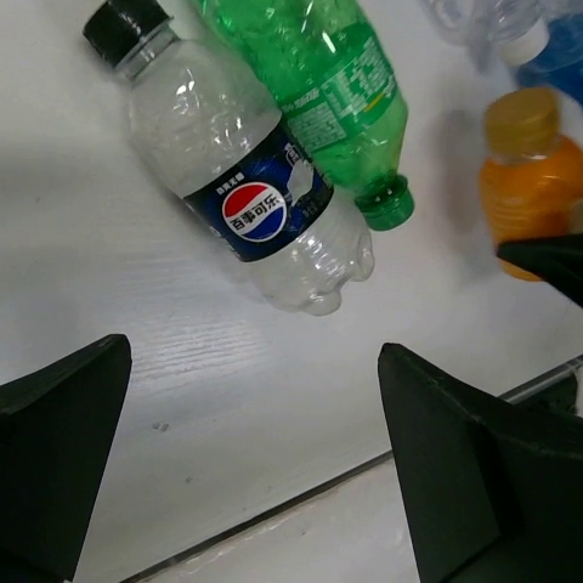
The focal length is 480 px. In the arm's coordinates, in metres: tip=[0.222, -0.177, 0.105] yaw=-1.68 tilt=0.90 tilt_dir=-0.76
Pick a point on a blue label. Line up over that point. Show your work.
Blue label: pixel (272, 194)
Where the gripper would land: (136, 297)
Gap right in the picture ≈ 0.036 m
Gap up in the picture ≈ 0.047 m
Picture right, in the arm's axes = (cos(yaw), sin(yaw)) = (cos(-1.68), sin(-1.68)) = (-0.109, -0.994)
Picture up, in the arm's axes = (-sin(yaw), cos(yaw)) = (0.994, -0.109)
Move = gap right · picture right + gap up · picture up = 0.036 · (-0.109, -0.994) + 0.047 · (0.994, -0.109) = (0.043, -0.041) m
Target = tip + move = (0.222, -0.177) + (0.043, -0.041) = (0.265, -0.218) m
Distance to move = √(0.043² + (-0.041)²) = 0.059 m
Lined up to begin with (within 0.02 m)? 0.059 ≥ 0.02, so no
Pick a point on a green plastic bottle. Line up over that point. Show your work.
Green plastic bottle: pixel (315, 51)
Where the gripper would land: (136, 297)
Gap right in the picture ≈ 0.060 m
Gap up in the picture ≈ 0.105 m
Picture right, in the arm's axes = (cos(yaw), sin(yaw)) = (cos(-1.68), sin(-1.68)) = (-0.109, -0.994)
Picture up, in the arm's axes = (-sin(yaw), cos(yaw)) = (0.994, -0.109)
Move = gap right · picture right + gap up · picture up = 0.060 · (-0.109, -0.994) + 0.105 · (0.994, -0.109) = (0.098, -0.071) m
Target = tip + move = (0.222, -0.177) + (0.098, -0.071) = (0.320, -0.248) m
Distance to move = √(0.098² + (-0.071)²) = 0.121 m
Lined up to begin with (within 0.02 m)? 0.121 ≥ 0.02, so no
